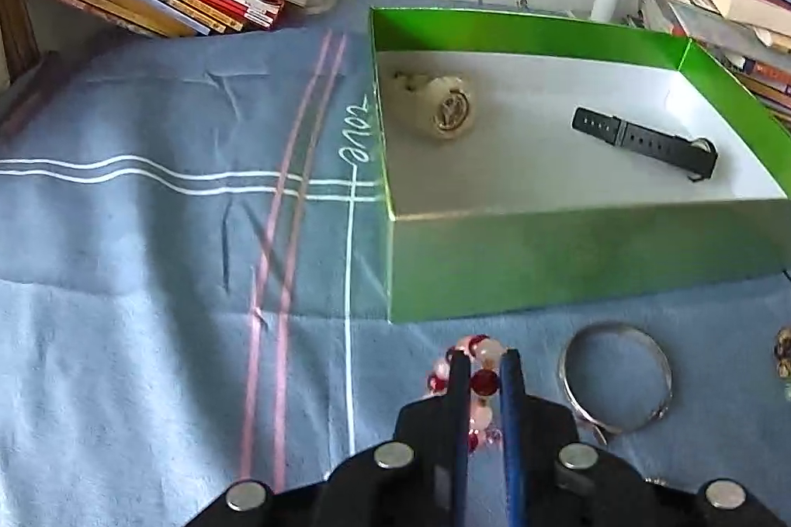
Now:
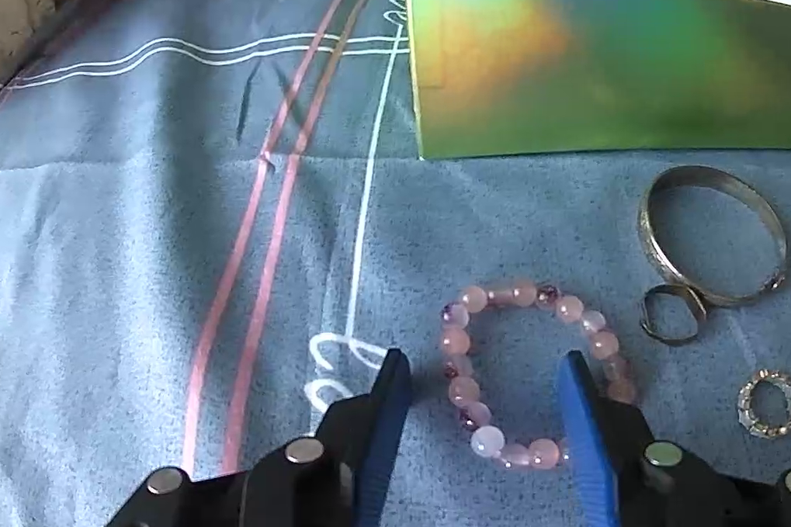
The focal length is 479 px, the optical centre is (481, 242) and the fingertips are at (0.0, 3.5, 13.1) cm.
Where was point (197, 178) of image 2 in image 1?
[197, 328]
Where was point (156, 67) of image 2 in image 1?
[130, 193]
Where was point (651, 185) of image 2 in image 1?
[568, 342]
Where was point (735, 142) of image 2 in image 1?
[637, 290]
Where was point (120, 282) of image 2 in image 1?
[146, 422]
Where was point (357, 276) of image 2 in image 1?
[352, 425]
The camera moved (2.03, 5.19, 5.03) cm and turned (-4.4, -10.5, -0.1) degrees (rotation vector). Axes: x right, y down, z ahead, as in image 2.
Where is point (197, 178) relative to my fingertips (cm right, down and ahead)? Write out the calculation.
Same point in image 1: (197, 328)
Lens distortion: large, but it has little effect on this depth
Corrected for the turn = (197, 328) rotated by (4.4, 10.5, 0.1) degrees = (307, 284)
Shift in x = 307 - 197 = 110 px
Pixels from centre = 307 - 481 = -174 px
Depth = (focal length · move right - pixels from centre · move ahead) / shift = (479 · 2.03 - (-174) · 5.03) / 110 = (972.37 - (-875.22)) / 110 = 1847.59 / 110 = 16.8 cm
Right of the camera ≈ -11.5 cm
Down from the camera ≈ -2.6 cm
Offset = (right, down, depth) - fingertips = (-11.5, -2.6, 16.8) - (0.0, 3.5, 13.1) = (-11.5, -6.1, 3.7) cm
Between the fingers? no
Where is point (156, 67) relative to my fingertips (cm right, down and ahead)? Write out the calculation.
Same point in image 1: (130, 193)
Lens distortion: too large to triangulate
Estimated depth ≈ 22.1 cm
Right of the camera ≈ -19.2 cm
Down from the camera ≈ -10.3 cm
Offset = (right, down, depth) - fingertips = (-19.2, -10.3, 22.1) - (0.0, 3.5, 13.1) = (-19.2, -13.8, 9.0) cm
Between the fingers? no
